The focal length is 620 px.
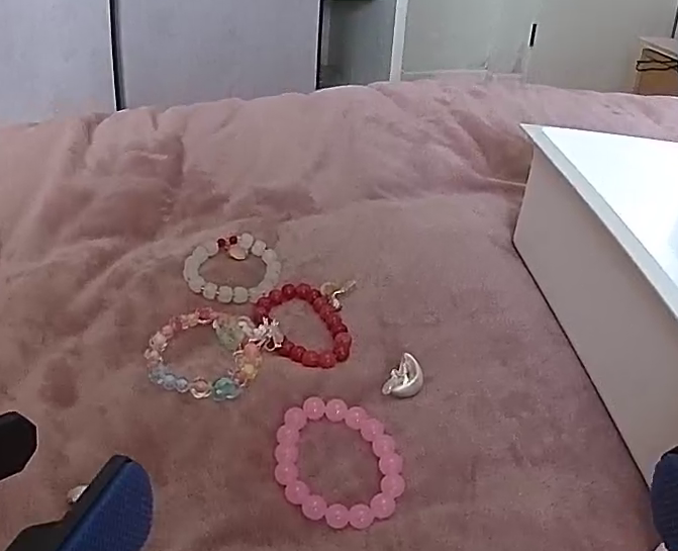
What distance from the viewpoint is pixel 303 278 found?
424 mm

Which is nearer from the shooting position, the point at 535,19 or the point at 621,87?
the point at 621,87

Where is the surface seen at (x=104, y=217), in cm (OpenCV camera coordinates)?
(-18.2, -4.4, 45.6)

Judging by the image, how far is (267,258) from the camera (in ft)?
1.437

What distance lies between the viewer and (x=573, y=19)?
222.1cm

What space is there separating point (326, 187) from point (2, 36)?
1369mm

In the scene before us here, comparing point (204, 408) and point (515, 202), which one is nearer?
point (204, 408)

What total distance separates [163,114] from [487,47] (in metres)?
2.321

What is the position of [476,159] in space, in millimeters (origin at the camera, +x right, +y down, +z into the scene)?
(126, -108, 558)

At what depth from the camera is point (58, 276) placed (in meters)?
0.392

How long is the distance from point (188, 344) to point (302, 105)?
1.075 feet

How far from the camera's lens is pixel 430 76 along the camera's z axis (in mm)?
2587

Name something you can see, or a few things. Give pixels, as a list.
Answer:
- pink bracelet (340, 462)

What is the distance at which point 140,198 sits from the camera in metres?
0.478

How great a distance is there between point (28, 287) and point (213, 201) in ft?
0.554

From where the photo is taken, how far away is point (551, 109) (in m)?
0.655

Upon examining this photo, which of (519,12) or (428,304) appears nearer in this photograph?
(428,304)

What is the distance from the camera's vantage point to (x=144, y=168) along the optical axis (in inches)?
19.87
